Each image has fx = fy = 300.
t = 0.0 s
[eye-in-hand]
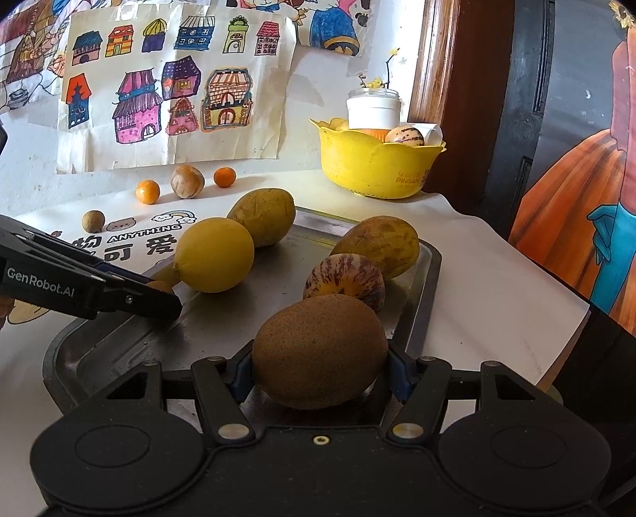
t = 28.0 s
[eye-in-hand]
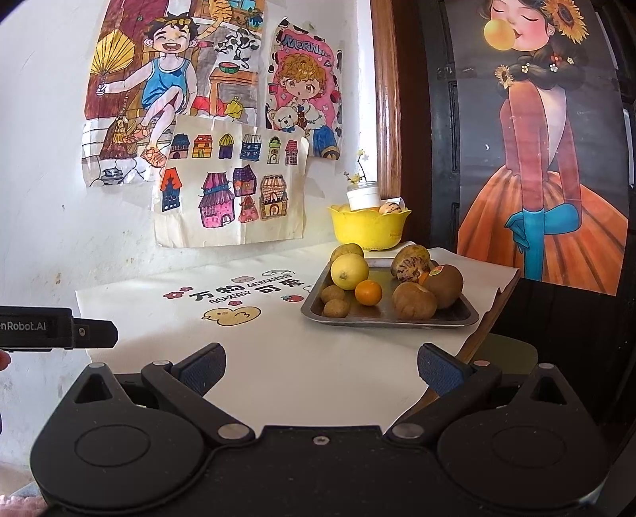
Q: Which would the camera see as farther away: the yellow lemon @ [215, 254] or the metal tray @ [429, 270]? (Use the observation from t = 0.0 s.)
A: metal tray
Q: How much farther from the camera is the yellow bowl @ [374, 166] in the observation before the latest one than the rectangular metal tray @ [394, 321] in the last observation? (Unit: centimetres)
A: 8.1
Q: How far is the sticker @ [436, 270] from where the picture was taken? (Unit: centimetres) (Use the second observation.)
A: 35.4
